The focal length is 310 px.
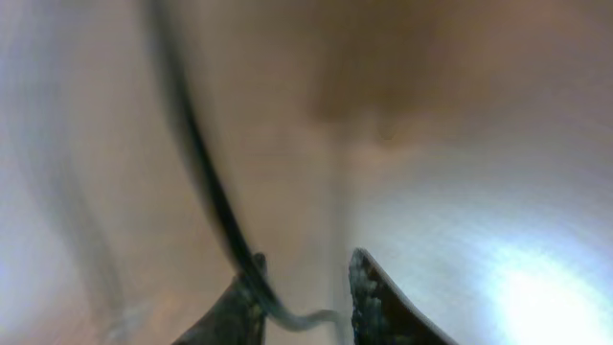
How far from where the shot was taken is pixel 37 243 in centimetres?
27.9

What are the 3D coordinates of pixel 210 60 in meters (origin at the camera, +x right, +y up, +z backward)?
(-0.047, 0.055, -0.155)

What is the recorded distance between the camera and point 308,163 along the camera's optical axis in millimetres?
147

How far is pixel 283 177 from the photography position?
155 millimetres

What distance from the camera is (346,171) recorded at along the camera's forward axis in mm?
140

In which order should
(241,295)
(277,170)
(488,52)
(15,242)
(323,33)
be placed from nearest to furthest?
(241,295) < (488,52) < (323,33) < (277,170) < (15,242)

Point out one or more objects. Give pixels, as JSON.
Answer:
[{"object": "black cable", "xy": [202, 163]}]

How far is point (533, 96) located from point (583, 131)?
20 mm

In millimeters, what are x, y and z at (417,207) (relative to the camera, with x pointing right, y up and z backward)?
(48, -15, -131)

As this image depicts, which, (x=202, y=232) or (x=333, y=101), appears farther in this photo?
(x=202, y=232)

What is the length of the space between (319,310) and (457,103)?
0.402 feet

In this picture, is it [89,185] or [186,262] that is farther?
[89,185]

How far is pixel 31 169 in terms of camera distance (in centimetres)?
25.1

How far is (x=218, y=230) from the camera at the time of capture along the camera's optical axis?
0.182 metres

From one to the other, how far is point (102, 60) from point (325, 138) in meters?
0.148

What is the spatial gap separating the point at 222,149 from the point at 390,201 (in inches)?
3.53

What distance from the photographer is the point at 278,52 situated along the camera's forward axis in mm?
139

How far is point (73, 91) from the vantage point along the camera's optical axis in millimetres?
204
